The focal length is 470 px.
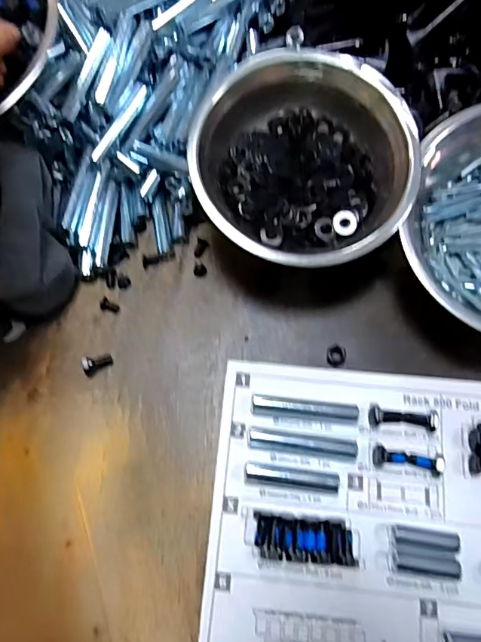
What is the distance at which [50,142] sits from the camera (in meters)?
0.437

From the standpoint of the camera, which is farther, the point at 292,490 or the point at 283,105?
the point at 283,105

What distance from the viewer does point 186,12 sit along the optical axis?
1.492ft

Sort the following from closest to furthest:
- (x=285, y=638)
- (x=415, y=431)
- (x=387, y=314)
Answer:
(x=285, y=638)
(x=415, y=431)
(x=387, y=314)

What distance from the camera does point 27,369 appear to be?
0.433m

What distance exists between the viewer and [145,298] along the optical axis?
0.454 meters

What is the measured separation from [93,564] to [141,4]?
503mm

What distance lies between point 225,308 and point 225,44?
0.851 feet

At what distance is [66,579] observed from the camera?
37.6 centimetres

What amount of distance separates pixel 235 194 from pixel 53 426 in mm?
261

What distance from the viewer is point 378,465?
393 mm

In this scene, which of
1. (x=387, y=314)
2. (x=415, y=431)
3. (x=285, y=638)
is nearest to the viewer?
(x=285, y=638)

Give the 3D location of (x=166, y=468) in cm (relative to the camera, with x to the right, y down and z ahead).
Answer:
(-6.2, 12.5, 40.0)

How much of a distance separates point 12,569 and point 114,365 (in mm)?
181

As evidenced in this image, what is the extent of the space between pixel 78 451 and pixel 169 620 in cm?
15.2

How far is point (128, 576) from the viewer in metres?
0.376

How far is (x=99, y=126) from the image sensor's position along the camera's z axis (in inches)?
17.38

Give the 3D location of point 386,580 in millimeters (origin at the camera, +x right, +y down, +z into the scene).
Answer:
(112, 199, 367)

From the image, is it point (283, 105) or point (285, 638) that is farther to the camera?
point (283, 105)

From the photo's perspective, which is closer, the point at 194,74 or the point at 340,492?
the point at 340,492

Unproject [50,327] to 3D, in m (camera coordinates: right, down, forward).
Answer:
(-0.181, 0.007, 0.446)

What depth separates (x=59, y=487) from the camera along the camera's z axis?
39.9 centimetres

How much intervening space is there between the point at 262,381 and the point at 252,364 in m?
0.018
